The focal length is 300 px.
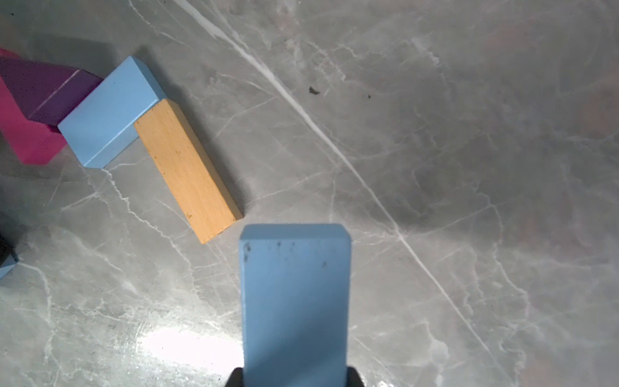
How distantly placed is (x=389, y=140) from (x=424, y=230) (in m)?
0.05

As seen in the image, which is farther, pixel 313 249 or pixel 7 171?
pixel 7 171

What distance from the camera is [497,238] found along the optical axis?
16.9 cm

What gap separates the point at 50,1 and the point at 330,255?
23.7cm

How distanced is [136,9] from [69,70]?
0.06 meters

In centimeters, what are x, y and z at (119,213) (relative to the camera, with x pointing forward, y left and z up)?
(17.8, 12.2, -1.2)

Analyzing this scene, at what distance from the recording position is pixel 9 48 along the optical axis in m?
0.18

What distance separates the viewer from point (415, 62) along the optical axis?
6.74 inches

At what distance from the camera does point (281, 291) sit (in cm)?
7.6

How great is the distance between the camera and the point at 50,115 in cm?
15.8

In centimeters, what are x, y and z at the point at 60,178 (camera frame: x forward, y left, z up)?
(18.0, 16.4, 0.9)

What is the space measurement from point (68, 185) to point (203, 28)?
128 millimetres

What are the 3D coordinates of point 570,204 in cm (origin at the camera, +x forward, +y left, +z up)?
(16.8, -13.2, -0.6)

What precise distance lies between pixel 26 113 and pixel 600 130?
0.30 m

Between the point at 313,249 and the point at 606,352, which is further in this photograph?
the point at 606,352

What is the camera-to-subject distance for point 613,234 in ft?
0.55

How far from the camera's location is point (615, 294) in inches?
6.55

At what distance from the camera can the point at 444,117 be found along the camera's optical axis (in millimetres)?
170

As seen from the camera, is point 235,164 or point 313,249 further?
point 235,164

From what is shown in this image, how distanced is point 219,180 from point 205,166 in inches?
0.50

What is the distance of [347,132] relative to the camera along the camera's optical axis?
0.17 m
